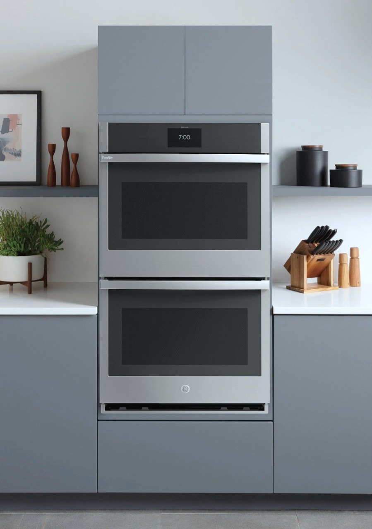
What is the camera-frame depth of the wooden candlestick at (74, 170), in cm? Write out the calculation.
Opposite edges: (75, 153), (75, 187)
Actual size parallel to the image plane ≈ 16.3 cm
Size in pixels = 187 − 153 = 34 px
Focal length ≈ 540 px
Distance = focal length × actual size / size in pixels = 540 × 16.3 / 34 = 258.9 cm
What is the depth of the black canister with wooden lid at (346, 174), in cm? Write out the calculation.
Opposite edges: (329, 175), (362, 175)
Actual size parallel to the image plane ≈ 14.9 cm
Size in pixels = 362 − 329 = 33 px
Distance = focal length × actual size / size in pixels = 540 × 14.9 / 33 = 243.8 cm
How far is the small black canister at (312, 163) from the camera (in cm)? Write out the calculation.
Opposite edges: (312, 145), (312, 187)
Actual size parallel to the image plane ≈ 19.9 cm
Size in pixels = 187 − 145 = 42 px
Distance = focal length × actual size / size in pixels = 540 × 19.9 / 42 = 255.9 cm
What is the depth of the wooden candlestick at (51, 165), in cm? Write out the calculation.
Opposite edges: (51, 143), (51, 187)
Actual size parallel to the image plane ≈ 21.0 cm
Size in pixels = 187 − 143 = 44 px
Distance = focal length × actual size / size in pixels = 540 × 21.0 / 44 = 257.7 cm
